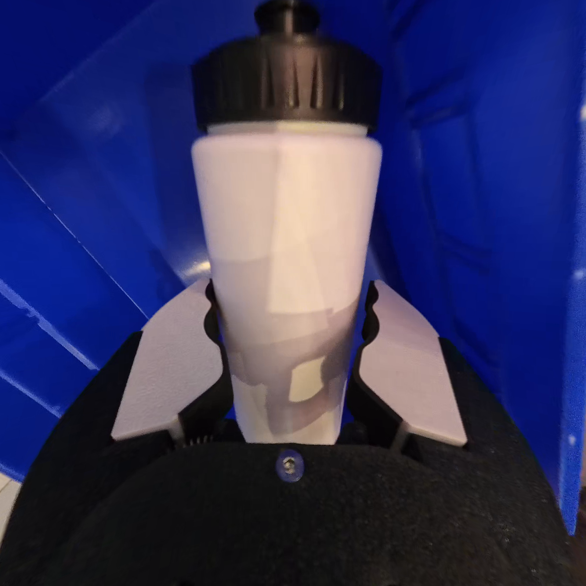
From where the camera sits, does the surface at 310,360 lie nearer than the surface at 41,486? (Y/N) N
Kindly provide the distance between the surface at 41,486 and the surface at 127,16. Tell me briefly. As the crow flies, the surface at 41,486 to the surface at 127,16 is 170 millimetres.
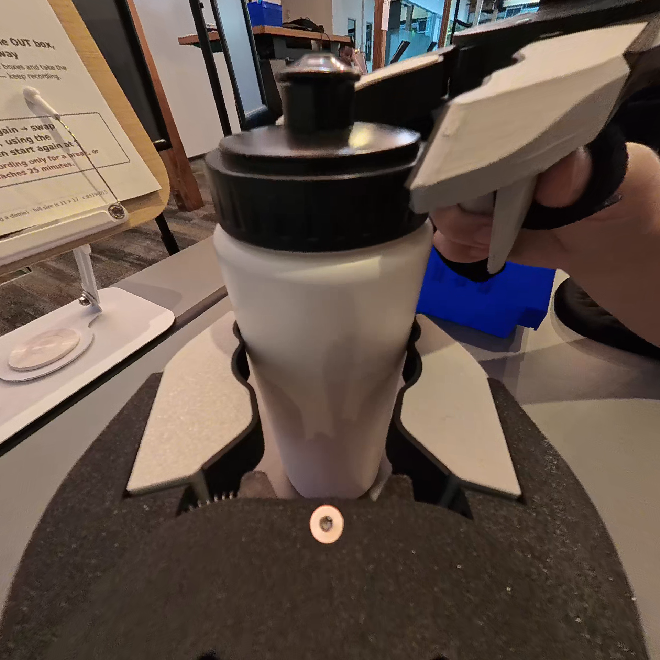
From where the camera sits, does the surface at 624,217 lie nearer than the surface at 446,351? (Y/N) N
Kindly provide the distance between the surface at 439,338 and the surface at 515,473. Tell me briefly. As the crow flies, the surface at 439,338 to the surface at 515,473 is 54 millimetres.
